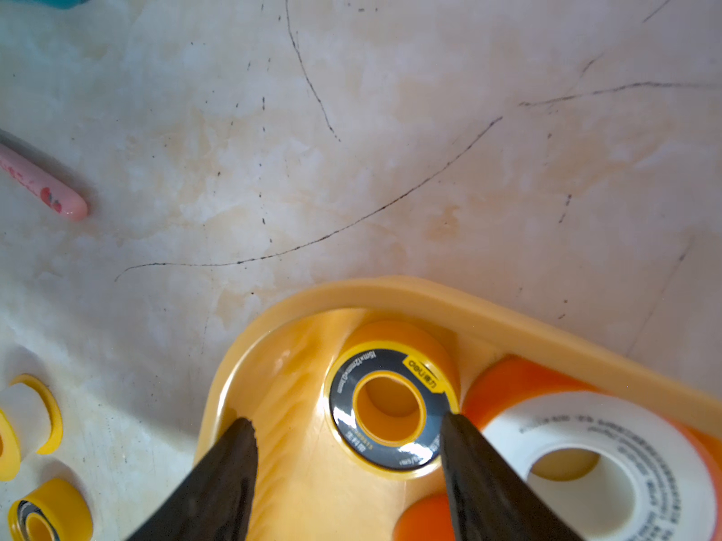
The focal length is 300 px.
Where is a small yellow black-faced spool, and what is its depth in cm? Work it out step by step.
Position in the image: (50, 515)
Opposite edges: (9, 509), (89, 509)
Apparent size = 89 - 9 = 80 px
Real size ≈ 5.3 cm
Depth = focal length * real size / apparent size = 300 * 5.3 / 80 = 19.9 cm
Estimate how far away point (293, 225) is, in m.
0.142
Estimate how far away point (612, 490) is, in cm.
10.7
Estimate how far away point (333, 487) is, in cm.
15.4
